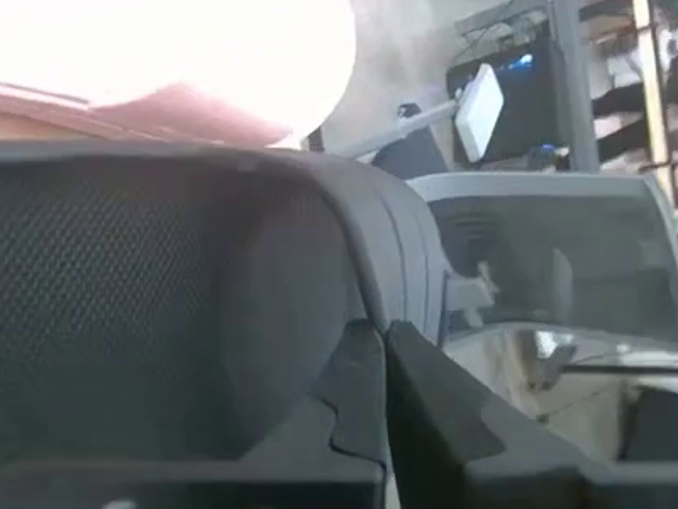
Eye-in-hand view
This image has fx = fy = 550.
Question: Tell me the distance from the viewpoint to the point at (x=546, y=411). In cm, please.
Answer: About 316.2 centimetres.

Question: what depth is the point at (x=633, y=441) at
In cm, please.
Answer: It's about 368.1 centimetres away.

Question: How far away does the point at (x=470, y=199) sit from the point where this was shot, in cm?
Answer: The depth is 109.8 centimetres.

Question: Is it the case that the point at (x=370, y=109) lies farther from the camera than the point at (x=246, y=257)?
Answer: yes

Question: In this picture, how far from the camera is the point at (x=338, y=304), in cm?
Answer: Roughly 12.1 centimetres.

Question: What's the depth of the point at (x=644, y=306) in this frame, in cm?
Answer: 104.0 centimetres, roughly.

